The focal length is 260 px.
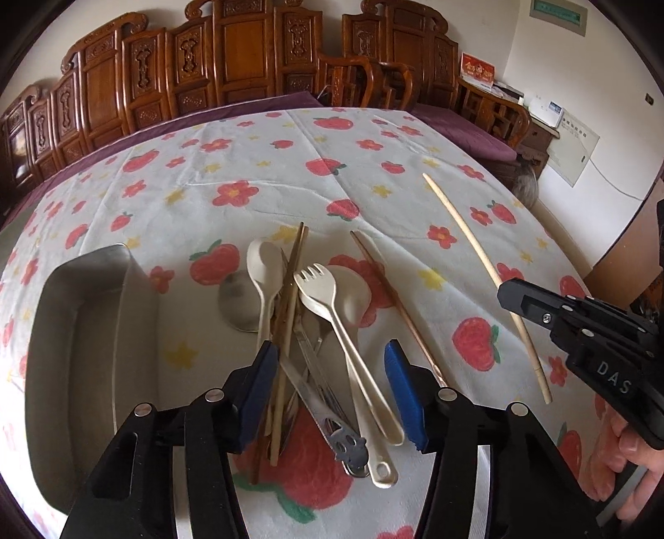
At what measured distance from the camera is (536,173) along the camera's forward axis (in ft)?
3.739

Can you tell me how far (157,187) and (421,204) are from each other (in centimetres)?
35.8

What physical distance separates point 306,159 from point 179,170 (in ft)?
0.638

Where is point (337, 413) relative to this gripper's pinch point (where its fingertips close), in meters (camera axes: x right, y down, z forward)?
(0.004, 0.050, 0.020)

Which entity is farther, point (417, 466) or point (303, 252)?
point (303, 252)

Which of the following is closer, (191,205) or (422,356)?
(422,356)

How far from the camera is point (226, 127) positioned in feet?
1.339

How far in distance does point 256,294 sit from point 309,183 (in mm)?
176

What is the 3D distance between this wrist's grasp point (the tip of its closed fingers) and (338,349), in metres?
0.050

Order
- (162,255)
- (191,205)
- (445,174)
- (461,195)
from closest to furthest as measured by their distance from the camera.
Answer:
1. (162,255)
2. (191,205)
3. (461,195)
4. (445,174)

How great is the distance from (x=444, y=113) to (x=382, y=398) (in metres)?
1.310

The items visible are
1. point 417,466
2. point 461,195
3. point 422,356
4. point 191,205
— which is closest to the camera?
point 417,466

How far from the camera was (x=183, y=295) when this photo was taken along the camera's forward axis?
191 mm

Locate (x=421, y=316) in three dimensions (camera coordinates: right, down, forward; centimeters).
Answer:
(7.4, 2.8, 19.9)

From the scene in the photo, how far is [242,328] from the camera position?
7.05 inches

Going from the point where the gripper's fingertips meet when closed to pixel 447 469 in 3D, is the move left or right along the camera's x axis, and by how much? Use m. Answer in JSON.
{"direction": "right", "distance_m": 0.029}

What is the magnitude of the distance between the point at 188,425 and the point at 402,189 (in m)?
0.323

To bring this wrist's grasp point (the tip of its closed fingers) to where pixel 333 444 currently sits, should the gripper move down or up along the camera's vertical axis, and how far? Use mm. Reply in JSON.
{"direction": "down", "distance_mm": 59}

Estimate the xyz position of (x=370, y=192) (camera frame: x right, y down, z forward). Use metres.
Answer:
(0.047, -0.108, 0.292)

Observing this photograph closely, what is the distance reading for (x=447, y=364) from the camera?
175 millimetres

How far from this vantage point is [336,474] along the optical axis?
127 millimetres

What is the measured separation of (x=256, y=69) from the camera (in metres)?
0.782

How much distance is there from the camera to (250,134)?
0.383 m

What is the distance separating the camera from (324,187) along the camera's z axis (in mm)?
291

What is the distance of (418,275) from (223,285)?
0.549 ft

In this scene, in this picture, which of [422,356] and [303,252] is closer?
[422,356]

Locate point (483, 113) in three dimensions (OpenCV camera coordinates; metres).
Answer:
(0.784, -0.868, 0.926)
